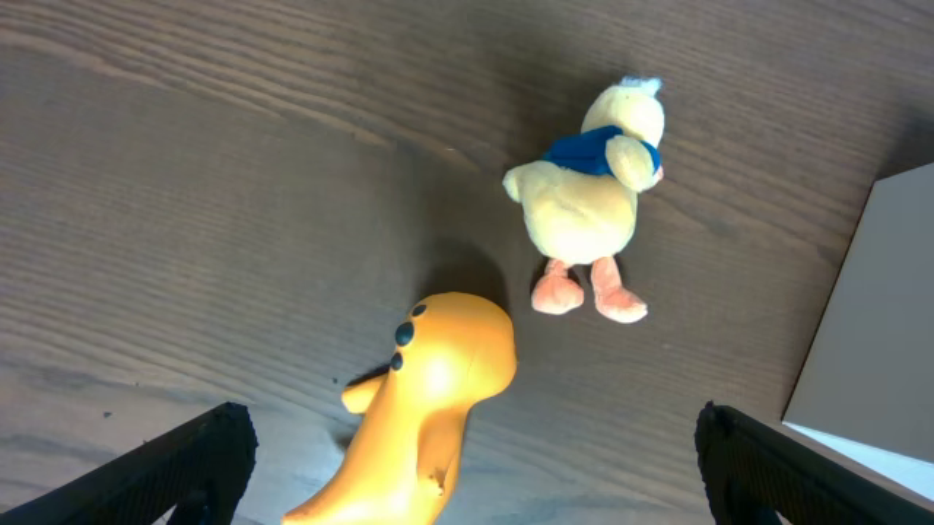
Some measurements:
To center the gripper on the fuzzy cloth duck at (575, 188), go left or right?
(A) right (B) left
(A) right
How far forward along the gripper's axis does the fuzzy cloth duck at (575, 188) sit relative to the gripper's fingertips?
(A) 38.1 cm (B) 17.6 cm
(B) 17.6 cm
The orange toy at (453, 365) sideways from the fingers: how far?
left by 0.9 cm
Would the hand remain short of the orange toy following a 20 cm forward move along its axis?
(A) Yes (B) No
(B) No
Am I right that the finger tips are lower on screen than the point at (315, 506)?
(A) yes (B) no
(B) no
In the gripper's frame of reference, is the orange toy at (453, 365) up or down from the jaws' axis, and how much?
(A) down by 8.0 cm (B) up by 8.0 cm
(A) down by 8.0 cm
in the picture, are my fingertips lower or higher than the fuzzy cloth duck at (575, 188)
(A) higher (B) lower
(B) lower
